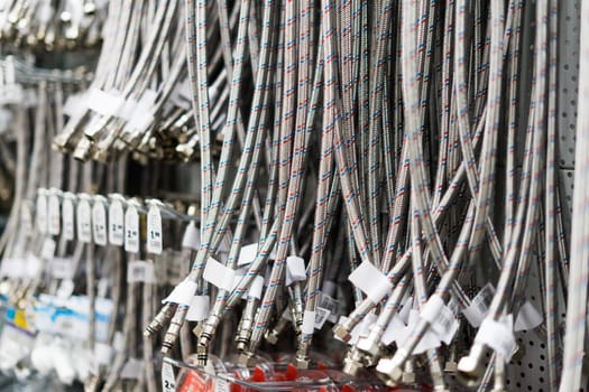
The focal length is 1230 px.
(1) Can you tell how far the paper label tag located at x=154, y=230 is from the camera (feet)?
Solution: I'd say 4.9 feet.
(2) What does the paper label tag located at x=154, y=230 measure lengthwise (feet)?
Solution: 0.2 feet end to end.
